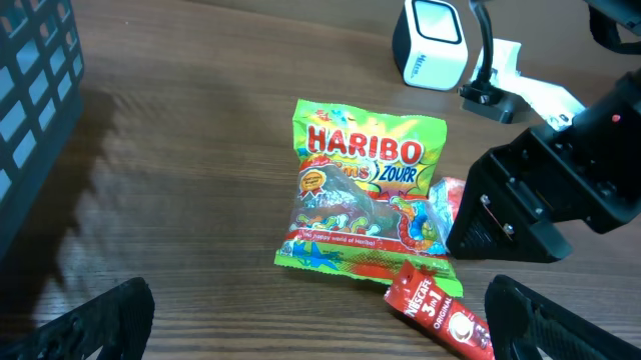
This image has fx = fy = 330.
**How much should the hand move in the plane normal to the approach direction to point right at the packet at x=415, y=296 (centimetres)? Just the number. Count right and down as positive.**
(6.5, 9.8)

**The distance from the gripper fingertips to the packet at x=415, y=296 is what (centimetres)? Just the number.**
15.1

